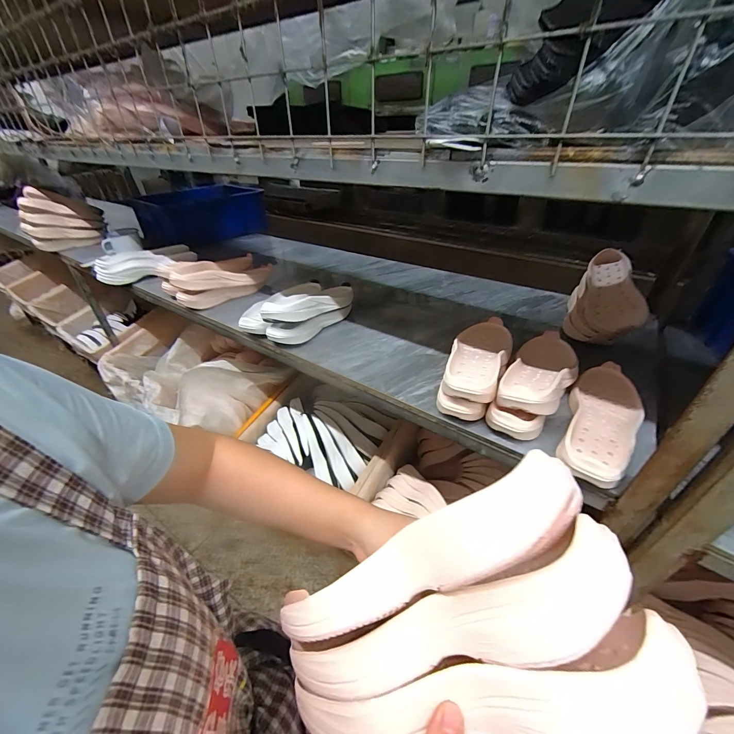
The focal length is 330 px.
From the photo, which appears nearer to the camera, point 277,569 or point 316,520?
point 316,520

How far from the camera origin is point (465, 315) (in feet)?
2.930

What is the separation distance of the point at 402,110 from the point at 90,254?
1924 mm

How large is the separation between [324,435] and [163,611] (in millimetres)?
896

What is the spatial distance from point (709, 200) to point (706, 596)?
0.972 m

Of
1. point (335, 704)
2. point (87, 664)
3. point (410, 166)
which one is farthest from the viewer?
point (410, 166)

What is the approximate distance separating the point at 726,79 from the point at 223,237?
1767 mm

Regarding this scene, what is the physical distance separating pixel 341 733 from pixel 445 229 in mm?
2305

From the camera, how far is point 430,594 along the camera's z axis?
8.81 inches

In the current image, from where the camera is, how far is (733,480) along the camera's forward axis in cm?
34.0

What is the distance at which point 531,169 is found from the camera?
0.318 meters

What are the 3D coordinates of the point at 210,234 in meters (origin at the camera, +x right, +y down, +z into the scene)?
(-0.732, -0.617, 1.545)

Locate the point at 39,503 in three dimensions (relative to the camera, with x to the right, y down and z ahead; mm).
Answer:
(-175, 73, 177)

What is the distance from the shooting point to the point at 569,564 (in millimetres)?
190

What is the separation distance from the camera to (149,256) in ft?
4.317

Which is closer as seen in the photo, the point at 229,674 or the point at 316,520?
the point at 229,674

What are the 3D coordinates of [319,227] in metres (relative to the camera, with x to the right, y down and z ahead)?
(-0.321, -0.951, 2.251)

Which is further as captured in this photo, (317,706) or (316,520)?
(316,520)

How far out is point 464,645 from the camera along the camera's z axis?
21.0cm

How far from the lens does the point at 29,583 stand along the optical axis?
0.504 feet

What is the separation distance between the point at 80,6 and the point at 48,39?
217 mm

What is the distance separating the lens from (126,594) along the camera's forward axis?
0.183 m

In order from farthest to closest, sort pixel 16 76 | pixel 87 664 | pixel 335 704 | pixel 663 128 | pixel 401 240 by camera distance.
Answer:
pixel 401 240 > pixel 16 76 > pixel 663 128 > pixel 335 704 > pixel 87 664
